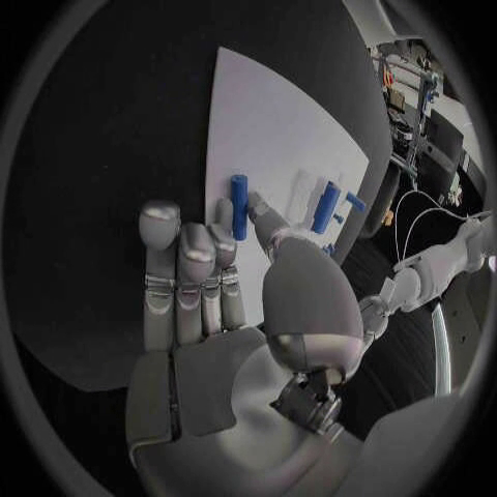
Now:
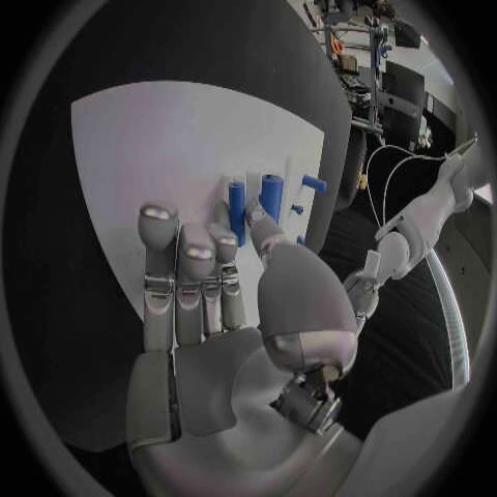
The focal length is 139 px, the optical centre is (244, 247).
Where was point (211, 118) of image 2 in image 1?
[308, 120]
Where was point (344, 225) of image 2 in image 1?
[362, 254]
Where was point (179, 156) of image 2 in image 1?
[284, 137]
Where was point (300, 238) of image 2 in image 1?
[331, 247]
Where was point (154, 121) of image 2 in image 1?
[277, 101]
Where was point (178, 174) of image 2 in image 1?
[280, 149]
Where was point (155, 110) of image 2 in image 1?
[279, 93]
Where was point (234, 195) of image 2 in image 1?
moved
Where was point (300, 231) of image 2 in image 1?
[332, 239]
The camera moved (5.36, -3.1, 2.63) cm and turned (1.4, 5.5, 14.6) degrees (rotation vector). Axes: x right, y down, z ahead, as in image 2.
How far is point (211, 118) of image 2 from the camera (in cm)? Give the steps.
Same point in image 1: (308, 120)
Lens distortion: too large to triangulate
Depth ~ 9.2 cm
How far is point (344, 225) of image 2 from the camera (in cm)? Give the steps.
Same point in image 1: (362, 254)
Lens distortion: too large to triangulate
Depth ~ 183.6 cm
